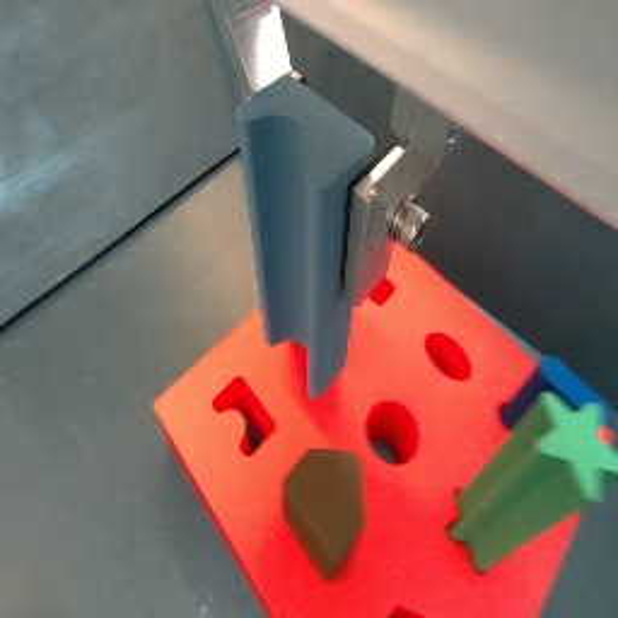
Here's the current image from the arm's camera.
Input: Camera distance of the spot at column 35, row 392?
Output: Approx. 31.3cm
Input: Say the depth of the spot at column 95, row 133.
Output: Approx. 38.3cm
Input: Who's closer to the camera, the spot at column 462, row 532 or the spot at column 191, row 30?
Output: The spot at column 462, row 532
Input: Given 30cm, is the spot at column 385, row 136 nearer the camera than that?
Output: No
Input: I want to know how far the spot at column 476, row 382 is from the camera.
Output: Approx. 27.9cm
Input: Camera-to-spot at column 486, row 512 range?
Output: Approx. 19.4cm
